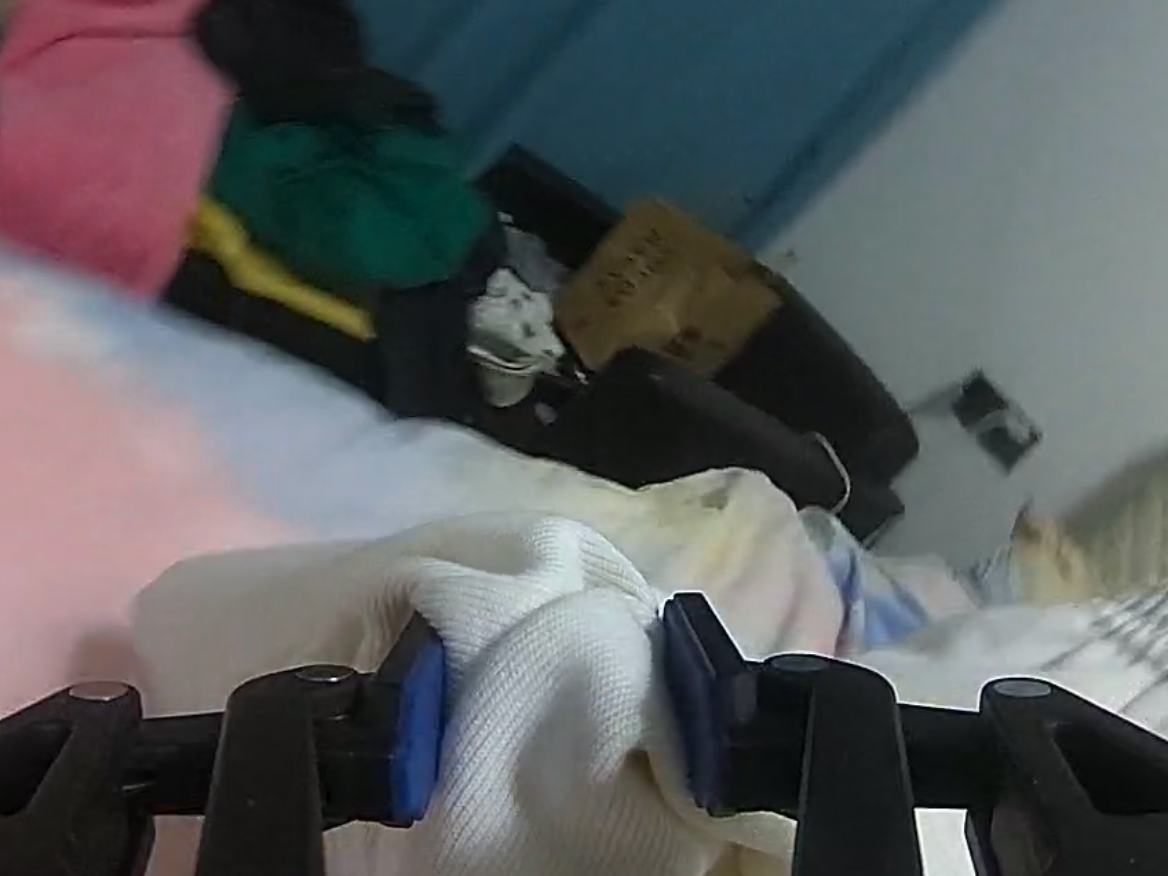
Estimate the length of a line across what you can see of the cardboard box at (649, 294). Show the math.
Actual size ≈ 31.1 cm
Endpoints: (596, 249), (726, 361)
Size in the image = √((726 − 596)² + (361 − 249)²) = 172 px
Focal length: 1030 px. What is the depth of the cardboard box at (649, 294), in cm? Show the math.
Distance = focal length × actual size / size in the image = 1030 × 31.1 / 172 = 186.2 cm
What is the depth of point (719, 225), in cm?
207.0
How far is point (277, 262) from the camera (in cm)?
122.4
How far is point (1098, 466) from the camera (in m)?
1.486
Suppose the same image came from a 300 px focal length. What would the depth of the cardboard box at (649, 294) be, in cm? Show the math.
Distance = focal length × actual size / size in the image = 300 × 31.1 / 172 = 54.2 cm
